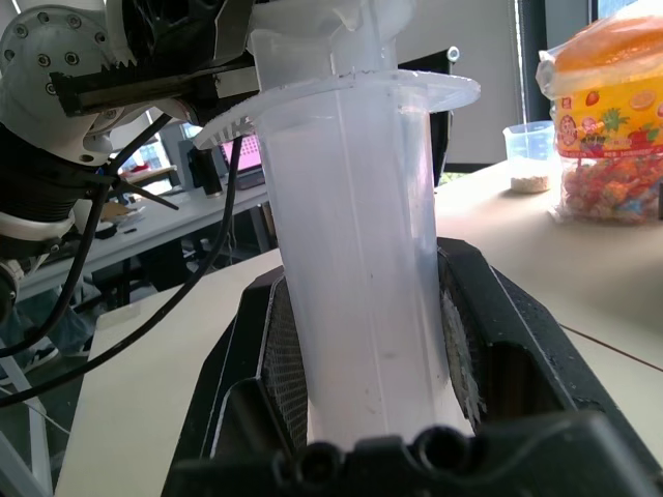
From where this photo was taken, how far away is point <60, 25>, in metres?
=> 0.17 m.
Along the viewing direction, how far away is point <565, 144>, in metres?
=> 0.45 m.
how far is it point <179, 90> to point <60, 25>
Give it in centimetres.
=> 9 cm.
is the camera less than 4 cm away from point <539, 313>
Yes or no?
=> No.
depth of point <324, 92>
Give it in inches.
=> 3 in.
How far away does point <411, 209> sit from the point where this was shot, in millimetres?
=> 76 mm.
